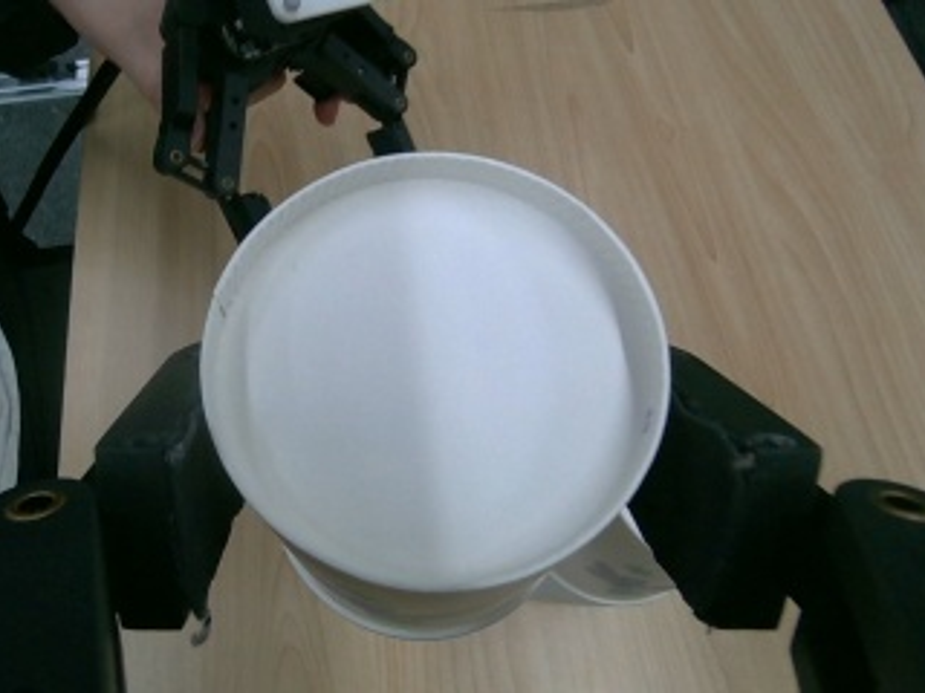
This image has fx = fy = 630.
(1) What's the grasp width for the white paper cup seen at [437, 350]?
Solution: 0.055 metres.
